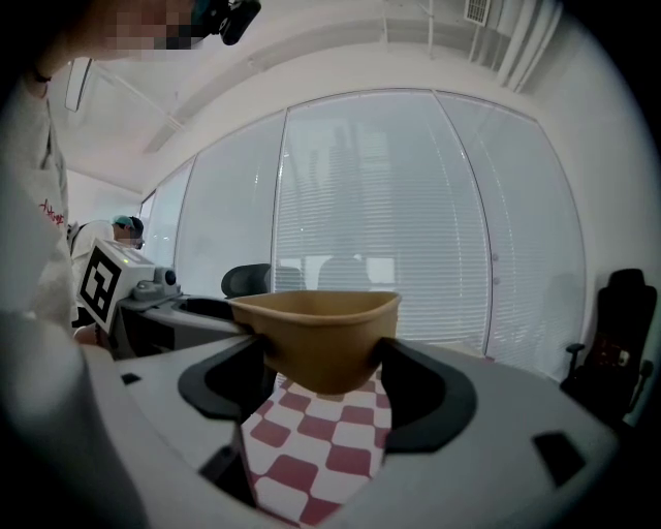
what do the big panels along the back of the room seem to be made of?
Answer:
glass, with blinds
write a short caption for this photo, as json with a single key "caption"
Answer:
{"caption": "a gripper holds a tan container over a checkered surface in a bright office"}
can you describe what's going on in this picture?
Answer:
a gripper with black jaws is holding a tan bowl-like container above a red and white checkered surface. someone stands close by on the left, and another person in a cap is further back beside a device with a black and white square marker. behind them is a white room with glass partitions, blinds and black office chairs.
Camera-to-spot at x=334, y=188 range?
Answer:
about 0.739 metres
